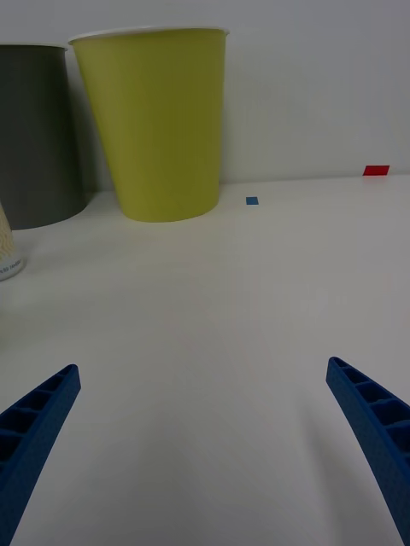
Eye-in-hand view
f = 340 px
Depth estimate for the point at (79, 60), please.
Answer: 40.2 cm
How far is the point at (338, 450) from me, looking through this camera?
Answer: 18.5 cm
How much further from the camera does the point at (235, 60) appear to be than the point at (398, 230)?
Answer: 11.0 cm
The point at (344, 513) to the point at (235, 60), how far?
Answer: 58.5 cm
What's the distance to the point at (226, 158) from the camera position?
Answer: 61.1 cm
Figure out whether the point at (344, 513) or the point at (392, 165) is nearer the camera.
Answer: The point at (344, 513)
